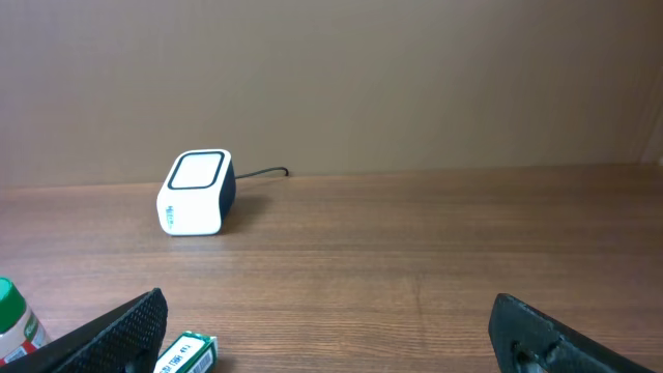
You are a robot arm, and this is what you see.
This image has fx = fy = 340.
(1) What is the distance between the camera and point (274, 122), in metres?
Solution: 0.594 m, roughly.
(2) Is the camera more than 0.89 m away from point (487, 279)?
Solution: No
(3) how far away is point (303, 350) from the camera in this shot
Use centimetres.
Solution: Estimated at 29.4 cm.
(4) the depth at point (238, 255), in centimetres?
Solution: Depth: 42.6 cm.
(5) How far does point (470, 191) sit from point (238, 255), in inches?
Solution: I'd say 14.5 in.
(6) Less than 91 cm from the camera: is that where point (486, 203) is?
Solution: Yes
